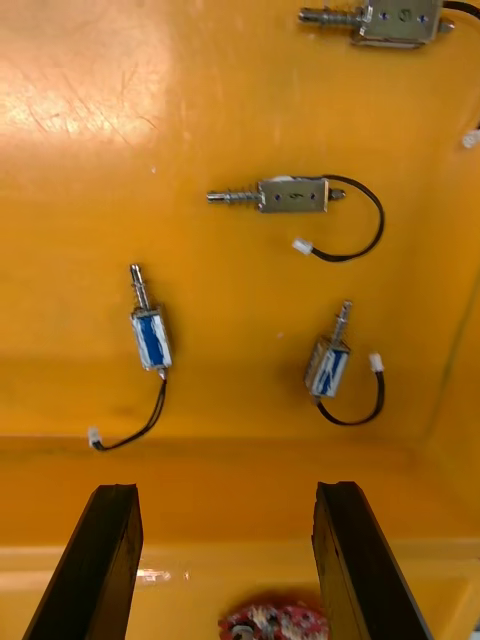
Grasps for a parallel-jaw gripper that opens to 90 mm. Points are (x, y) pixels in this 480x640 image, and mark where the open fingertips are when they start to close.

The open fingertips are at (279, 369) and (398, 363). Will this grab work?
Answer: Yes

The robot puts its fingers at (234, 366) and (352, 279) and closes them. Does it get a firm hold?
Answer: No

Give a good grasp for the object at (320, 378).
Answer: [[296, 354], [391, 372]]

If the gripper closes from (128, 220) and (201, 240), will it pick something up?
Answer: No

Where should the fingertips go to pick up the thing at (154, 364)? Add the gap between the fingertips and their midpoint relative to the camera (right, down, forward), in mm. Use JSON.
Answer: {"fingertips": [[111, 321], [185, 307]], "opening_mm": 38, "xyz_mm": [-41, 2, 198]}

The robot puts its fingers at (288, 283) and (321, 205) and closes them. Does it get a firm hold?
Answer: No

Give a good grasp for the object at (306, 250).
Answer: [[293, 267], [327, 230]]

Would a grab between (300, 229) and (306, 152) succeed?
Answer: Yes

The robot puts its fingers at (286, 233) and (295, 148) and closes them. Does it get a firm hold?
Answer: Yes

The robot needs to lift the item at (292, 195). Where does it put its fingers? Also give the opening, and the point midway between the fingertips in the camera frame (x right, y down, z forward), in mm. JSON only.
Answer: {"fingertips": [[261, 233], [263, 149]], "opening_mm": 37, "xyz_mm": [15, -54, 179]}

